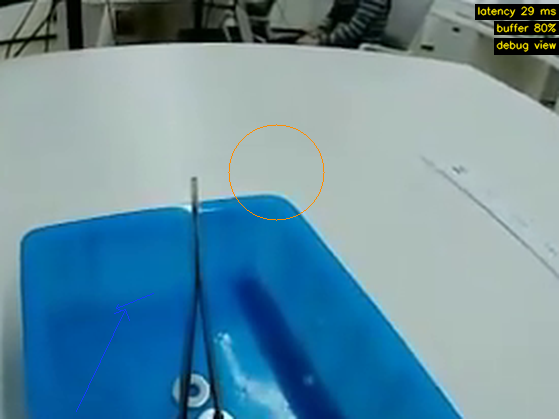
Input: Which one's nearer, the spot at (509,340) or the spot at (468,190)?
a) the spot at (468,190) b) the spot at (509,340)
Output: b) the spot at (509,340)
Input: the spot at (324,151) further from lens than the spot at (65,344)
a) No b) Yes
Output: b) Yes
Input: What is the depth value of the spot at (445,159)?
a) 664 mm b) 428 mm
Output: b) 428 mm
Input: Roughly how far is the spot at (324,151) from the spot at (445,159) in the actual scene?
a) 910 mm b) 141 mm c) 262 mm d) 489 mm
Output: b) 141 mm
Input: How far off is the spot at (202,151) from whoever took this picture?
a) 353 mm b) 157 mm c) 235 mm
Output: a) 353 mm
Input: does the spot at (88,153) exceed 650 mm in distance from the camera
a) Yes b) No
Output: b) No
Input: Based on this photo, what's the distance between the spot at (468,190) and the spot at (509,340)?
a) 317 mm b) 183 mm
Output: b) 183 mm
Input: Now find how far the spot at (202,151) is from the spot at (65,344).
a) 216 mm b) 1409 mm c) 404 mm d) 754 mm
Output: a) 216 mm
